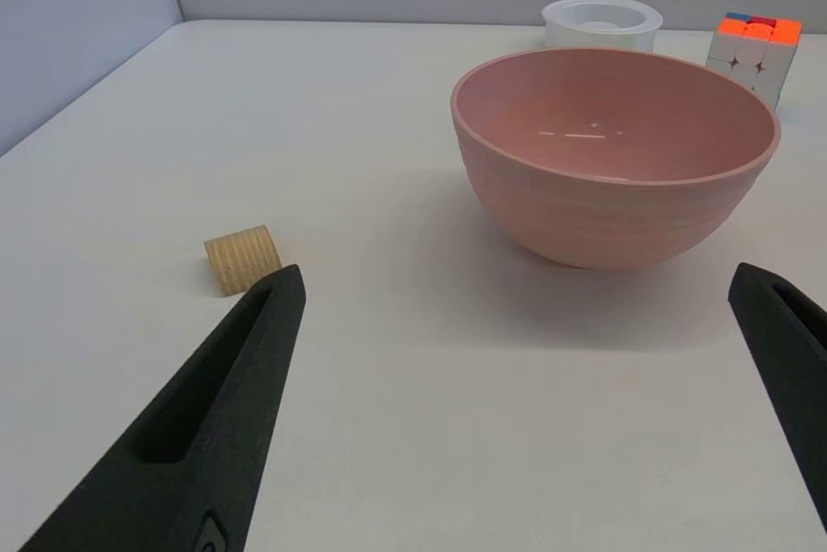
(1) Tell me the width of the pink bowl in the real world.
Solution: about 12 cm
